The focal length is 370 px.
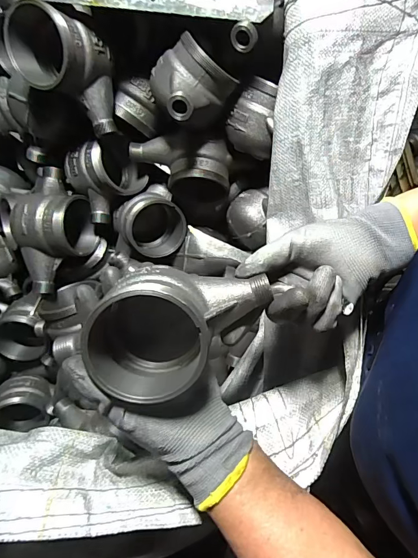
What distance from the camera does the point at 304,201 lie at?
38.6 cm

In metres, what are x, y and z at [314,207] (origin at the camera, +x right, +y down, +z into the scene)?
(0.117, -0.077, 0.377)

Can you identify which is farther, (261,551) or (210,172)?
(210,172)

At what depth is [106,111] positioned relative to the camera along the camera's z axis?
458 millimetres

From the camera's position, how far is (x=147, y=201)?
50.9 cm

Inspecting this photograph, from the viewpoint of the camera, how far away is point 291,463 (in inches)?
12.70

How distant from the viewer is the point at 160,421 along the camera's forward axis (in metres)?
0.271

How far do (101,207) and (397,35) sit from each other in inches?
16.06

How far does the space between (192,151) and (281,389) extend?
0.999 feet

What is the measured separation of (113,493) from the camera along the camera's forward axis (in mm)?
329

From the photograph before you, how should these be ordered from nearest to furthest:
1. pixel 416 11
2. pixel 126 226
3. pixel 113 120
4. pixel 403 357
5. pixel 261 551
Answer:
pixel 403 357, pixel 261 551, pixel 416 11, pixel 113 120, pixel 126 226

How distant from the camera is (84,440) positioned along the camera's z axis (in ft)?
1.137

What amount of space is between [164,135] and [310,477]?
436mm

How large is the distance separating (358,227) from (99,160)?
0.346 meters

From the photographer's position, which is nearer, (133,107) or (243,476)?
(243,476)

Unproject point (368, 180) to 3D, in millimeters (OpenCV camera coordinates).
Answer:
(180, -110, 382)

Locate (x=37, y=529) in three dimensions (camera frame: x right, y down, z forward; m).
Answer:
(-0.119, 0.182, 0.298)

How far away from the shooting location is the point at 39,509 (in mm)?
307

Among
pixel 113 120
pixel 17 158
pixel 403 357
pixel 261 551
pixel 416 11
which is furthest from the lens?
pixel 17 158

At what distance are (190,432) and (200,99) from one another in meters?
0.339

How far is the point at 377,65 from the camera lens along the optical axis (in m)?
0.353

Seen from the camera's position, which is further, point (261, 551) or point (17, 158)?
point (17, 158)

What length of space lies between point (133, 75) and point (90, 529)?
0.467 meters
